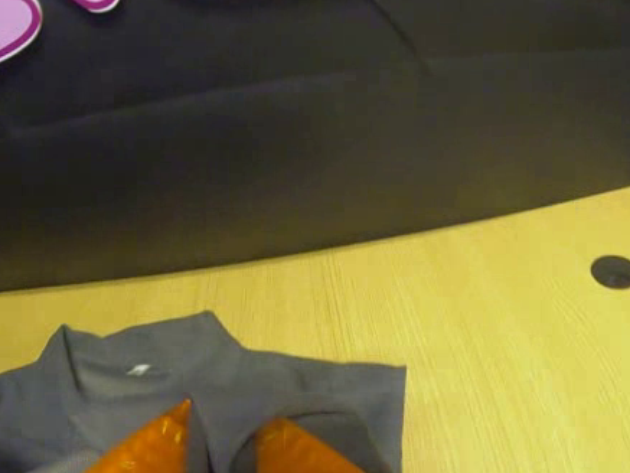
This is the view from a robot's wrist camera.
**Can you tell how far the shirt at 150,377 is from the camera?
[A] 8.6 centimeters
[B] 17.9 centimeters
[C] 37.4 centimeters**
C

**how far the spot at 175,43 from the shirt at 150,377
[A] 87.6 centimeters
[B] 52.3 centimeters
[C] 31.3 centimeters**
C

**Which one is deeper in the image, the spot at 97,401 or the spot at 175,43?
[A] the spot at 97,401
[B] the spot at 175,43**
A

